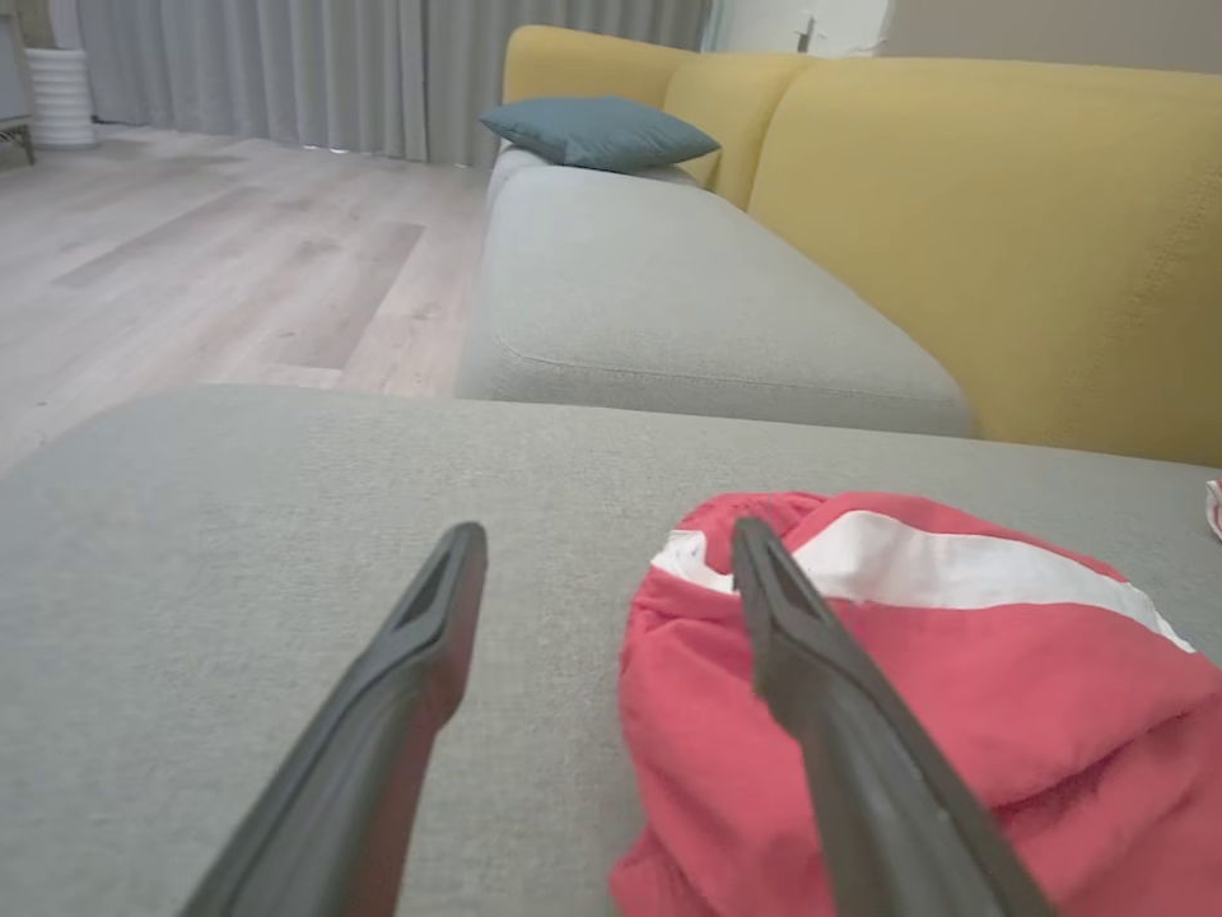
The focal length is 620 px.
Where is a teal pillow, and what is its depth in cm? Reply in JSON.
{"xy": [596, 131], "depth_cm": 151.4}
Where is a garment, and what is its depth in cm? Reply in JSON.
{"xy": [1133, 768], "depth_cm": 18.9}
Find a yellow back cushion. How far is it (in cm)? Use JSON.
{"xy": [1122, 231], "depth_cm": 57.0}
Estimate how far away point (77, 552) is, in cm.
26.4
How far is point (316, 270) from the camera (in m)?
1.667
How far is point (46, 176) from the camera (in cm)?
208.9
